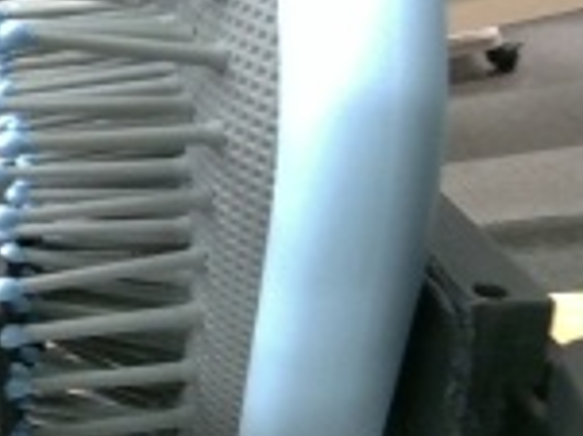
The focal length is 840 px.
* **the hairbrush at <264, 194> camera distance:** 7.3 cm
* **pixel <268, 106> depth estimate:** 7.3 cm
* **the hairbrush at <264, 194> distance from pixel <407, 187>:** 1.2 cm
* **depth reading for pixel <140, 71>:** 8.3 cm
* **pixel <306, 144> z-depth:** 7.0 cm
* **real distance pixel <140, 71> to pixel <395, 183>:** 2.9 cm
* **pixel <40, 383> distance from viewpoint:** 8.1 cm
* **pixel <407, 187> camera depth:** 7.0 cm
